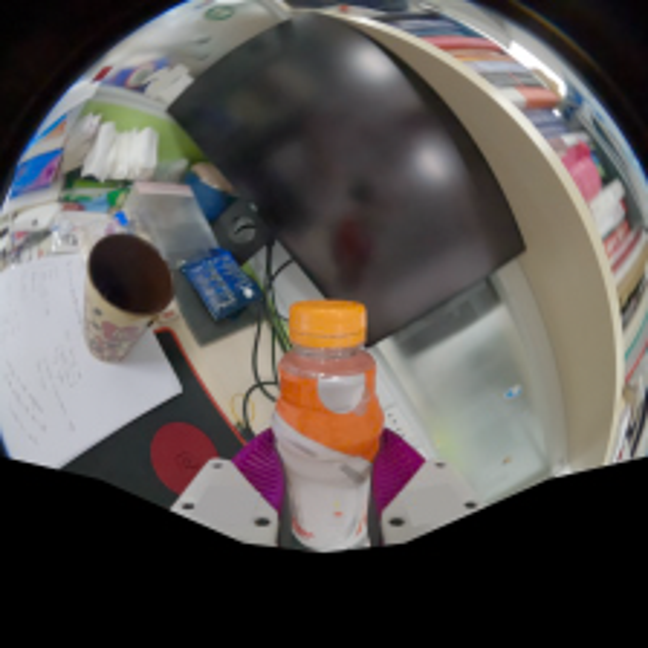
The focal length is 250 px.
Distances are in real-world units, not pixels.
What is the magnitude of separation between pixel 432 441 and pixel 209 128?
0.717 metres

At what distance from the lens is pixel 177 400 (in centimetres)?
24.4

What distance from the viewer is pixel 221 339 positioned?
1.194ft

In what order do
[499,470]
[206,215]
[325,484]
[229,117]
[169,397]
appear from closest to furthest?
[325,484] < [169,397] < [229,117] < [206,215] < [499,470]

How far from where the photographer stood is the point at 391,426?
460 mm

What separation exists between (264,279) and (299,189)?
0.215m

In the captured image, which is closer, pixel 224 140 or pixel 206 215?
pixel 224 140

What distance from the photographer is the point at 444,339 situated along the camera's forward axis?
0.434 m

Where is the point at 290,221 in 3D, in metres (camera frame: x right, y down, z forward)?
(-0.048, -0.140, 0.327)

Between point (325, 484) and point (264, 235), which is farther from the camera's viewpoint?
point (264, 235)

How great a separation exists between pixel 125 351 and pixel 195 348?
0.441ft

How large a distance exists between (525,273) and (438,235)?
20.0 centimetres

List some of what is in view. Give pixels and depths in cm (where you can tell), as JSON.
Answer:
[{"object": "large dark monitor", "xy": [348, 146], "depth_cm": 26.8}, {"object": "blue box", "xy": [215, 282], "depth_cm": 35.7}, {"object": "clear bottle", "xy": [325, 391]}, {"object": "red disc", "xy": [180, 449], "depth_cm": 21.1}, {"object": "brown paper cup", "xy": [125, 287], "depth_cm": 19.6}]

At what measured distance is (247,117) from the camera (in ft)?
0.832

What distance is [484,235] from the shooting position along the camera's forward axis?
29.4 cm

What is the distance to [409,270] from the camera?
1.108ft

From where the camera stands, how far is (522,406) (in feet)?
1.297

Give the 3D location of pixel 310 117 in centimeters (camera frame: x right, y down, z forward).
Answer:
(-1.9, -27.3, 25.1)
